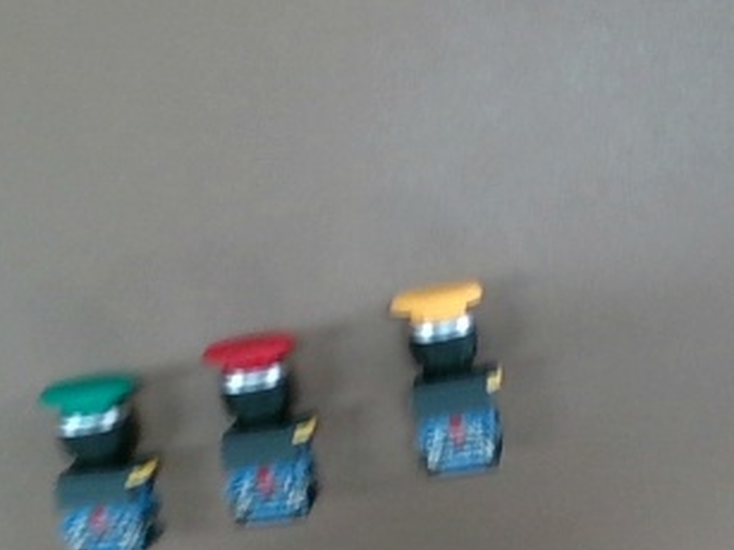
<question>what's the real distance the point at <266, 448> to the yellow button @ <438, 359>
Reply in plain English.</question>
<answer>Measured point to point, the point at <266, 448> and the yellow button @ <438, 359> are 0.083 m apart.</answer>
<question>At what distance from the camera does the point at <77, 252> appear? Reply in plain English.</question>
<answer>The camera's distance to the point at <77, 252> comes out to 0.435 m.</answer>
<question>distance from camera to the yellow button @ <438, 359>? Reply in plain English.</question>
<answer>From the lens, the yellow button @ <438, 359> is about 0.396 m away.</answer>
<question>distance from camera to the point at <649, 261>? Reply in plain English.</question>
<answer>Measured from the camera, the point at <649, 261> is 0.402 m away.</answer>
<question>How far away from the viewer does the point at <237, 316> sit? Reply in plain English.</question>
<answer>The z-distance from the camera to the point at <237, 316> is 0.428 m.</answer>
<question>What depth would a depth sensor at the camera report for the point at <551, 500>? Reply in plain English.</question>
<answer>The estimated depth of the point at <551, 500> from the camera is 0.413 m.</answer>
